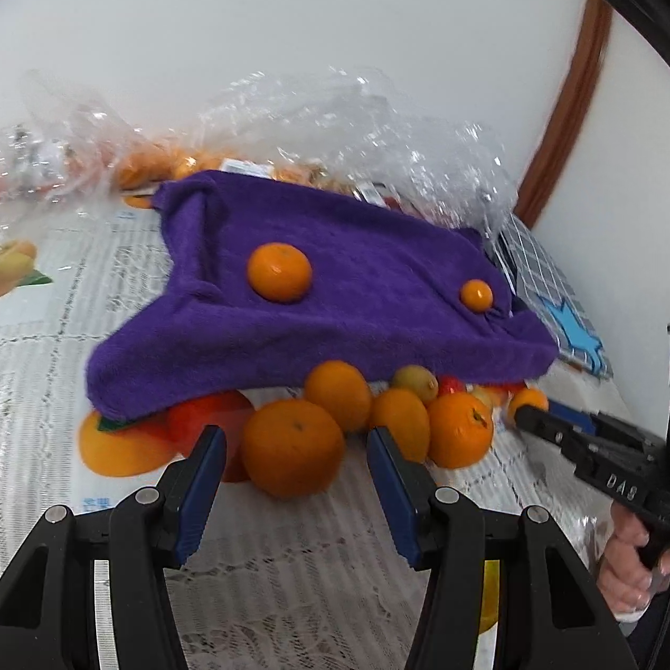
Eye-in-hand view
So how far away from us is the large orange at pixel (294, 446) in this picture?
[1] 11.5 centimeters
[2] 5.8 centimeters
[1]
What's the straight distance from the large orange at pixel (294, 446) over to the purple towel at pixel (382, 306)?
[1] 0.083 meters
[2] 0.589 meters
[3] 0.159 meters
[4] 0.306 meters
[3]
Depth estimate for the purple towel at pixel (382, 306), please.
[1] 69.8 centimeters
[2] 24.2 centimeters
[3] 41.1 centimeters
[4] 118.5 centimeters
[2]
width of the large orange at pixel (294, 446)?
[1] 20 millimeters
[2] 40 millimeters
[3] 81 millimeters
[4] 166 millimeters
[2]
